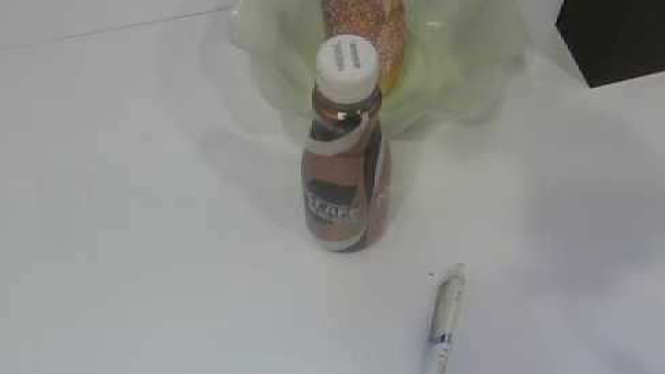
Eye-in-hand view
(1) Viewed from the camera, which direction does the white cap at [348, 63] move if it trades places with the pen at [448, 299]: right or left?
Solution: Right
(2) To push the pen at [448, 299] out of the shot without it ever being centred, should the camera turn left or right?
Solution: Left
